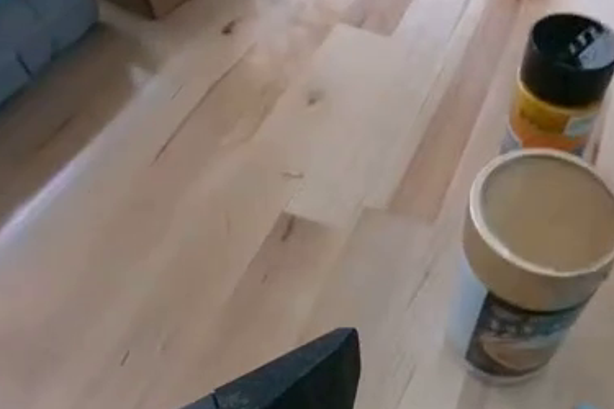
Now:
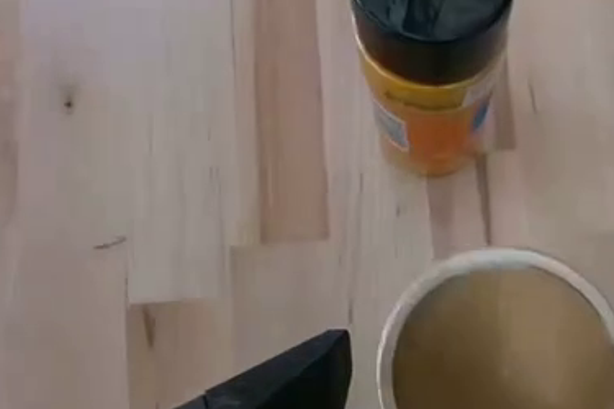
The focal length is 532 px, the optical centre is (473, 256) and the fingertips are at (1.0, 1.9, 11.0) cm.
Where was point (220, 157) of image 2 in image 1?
[383, 158]
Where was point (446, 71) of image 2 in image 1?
[564, 95]
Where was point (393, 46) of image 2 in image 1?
[543, 69]
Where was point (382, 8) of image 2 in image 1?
[545, 49]
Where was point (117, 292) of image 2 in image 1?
[281, 202]
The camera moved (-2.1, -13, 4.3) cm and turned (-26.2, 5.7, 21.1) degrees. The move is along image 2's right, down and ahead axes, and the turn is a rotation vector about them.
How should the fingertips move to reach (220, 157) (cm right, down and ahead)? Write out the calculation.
Match in image 1: (383, 158)
Lens distortion: small
Corrected for the turn = (383, 158) rotated by (26.2, -5.7, -21.1) degrees = (215, -75)
Shift in y = -75 - 157 = -232 px
Pixels from centre = -75 - 256 = -331 px
Depth = (focal length * move down - pixels from centre * move ahead) / shift = (532 * (-13) - (-331) * 4.3) / (-232) = (-6916 - (-1423.3)) / (-232) = -5492.7 / (-232) = 23.7 cm
Right of the camera = (x - centre x) * depth / focal length = (220 - 473) * 23.7 / 532 = -11.3 cm
Down from the camera = (y - centre y) * depth / focal length = (157 - 256) * 23.7 / 532 = -4.4 cm
Offset = (right, down, depth) - fingertips = (-11.3, -4.4, 23.7) - (1.0, 1.9, 11.0) = (-12.3, -6.3, 12.7) cm
If I closed now, would that point be between the fingertips? no
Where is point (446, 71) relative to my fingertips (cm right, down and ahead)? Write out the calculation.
Match in image 1: (564, 95)
Lens distortion: small
Corrected for the turn = (564, 95) rotated by (26.2, -5.7, -21.1) degrees = (393, -254)
Shift in y = -254 - 71 = -325 px
Pixels from centre = -254 - 256 = -510 px
Depth = (focal length * move down - pixels from centre * move ahead) / shift = (532 * (-13) - (-510) * 4.3) / (-325) = (-6916 - (-2193)) / (-325) = -4723 / (-325) = 14.5 cm
Right of the camera = (x - centre x) * depth / focal length = (446 - 473) * 14.5 / 532 = -0.7 cm
Down from the camera = (y - centre y) * depth / focal length = (71 - 256) * 14.5 / 532 = -5.0 cm
Offset = (right, down, depth) - fingertips = (-0.7, -5.0, 14.5) - (1.0, 1.9, 11.0) = (-1.7, -6.9, 3.5) cm
If I closed now, would that point be between the fingertips? no
